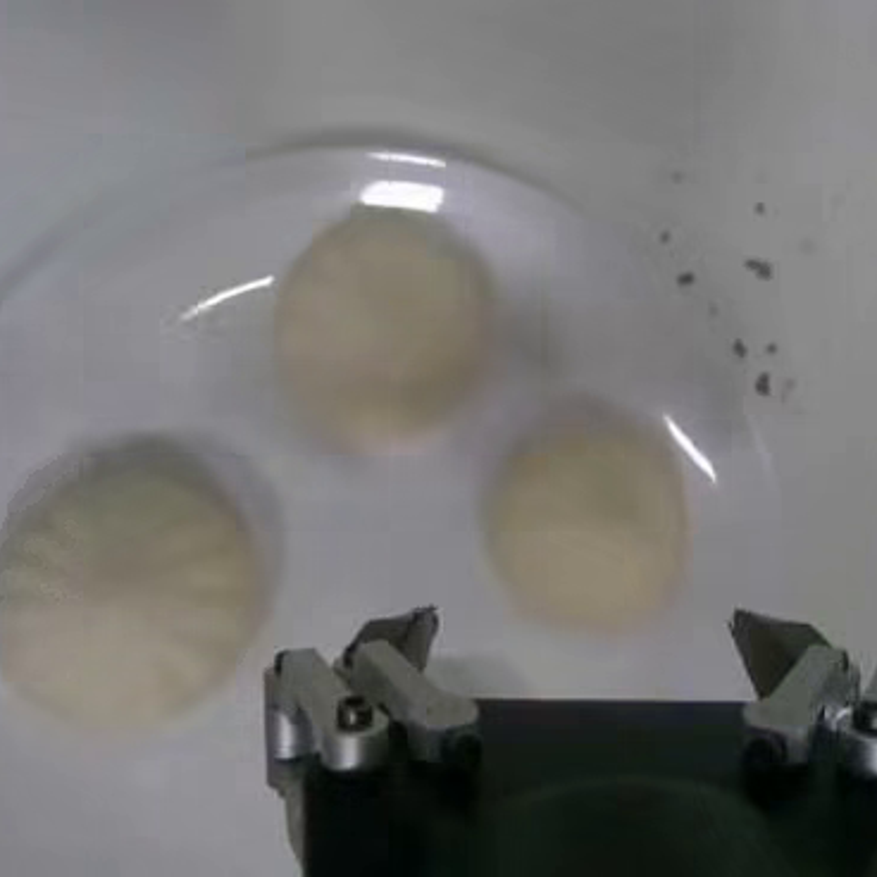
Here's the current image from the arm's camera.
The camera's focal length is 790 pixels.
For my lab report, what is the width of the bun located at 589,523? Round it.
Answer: approx. 9 centimeters
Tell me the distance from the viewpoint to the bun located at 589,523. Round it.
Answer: approx. 32 centimeters
